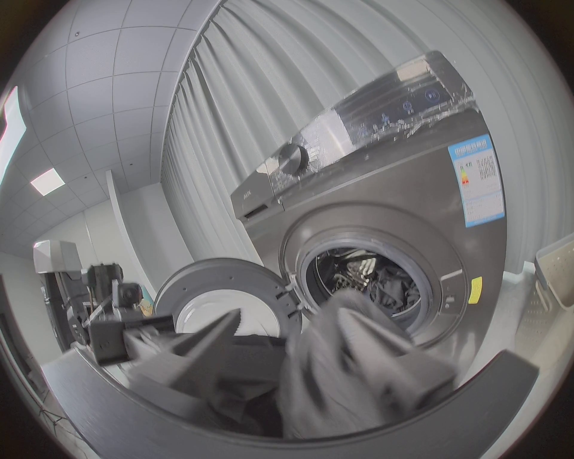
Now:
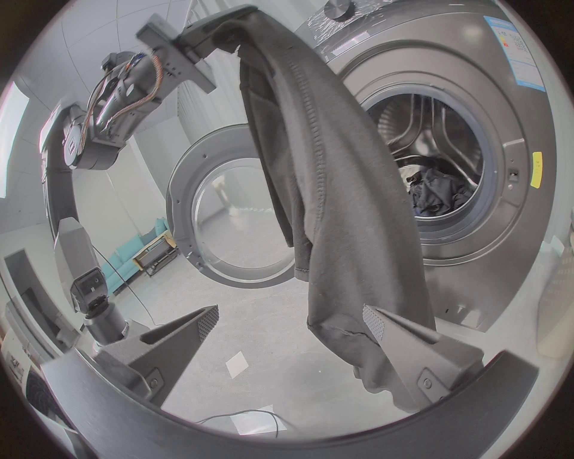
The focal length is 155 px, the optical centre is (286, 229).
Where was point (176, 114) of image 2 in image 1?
[159, 181]
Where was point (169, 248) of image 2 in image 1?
[146, 320]
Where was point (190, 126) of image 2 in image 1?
[171, 195]
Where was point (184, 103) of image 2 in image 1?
[167, 173]
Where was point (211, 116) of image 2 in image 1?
[192, 192]
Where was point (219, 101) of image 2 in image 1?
[199, 180]
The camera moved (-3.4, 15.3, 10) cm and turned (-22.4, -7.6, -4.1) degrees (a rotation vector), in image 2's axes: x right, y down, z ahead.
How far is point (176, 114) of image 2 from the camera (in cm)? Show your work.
Match in image 1: (159, 181)
Lens distortion: too large to triangulate
Estimated depth ~ 276.4 cm
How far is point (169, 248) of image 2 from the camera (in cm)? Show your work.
Match in image 1: (146, 320)
Lens distortion: too large to triangulate
Estimated depth ~ 219.1 cm
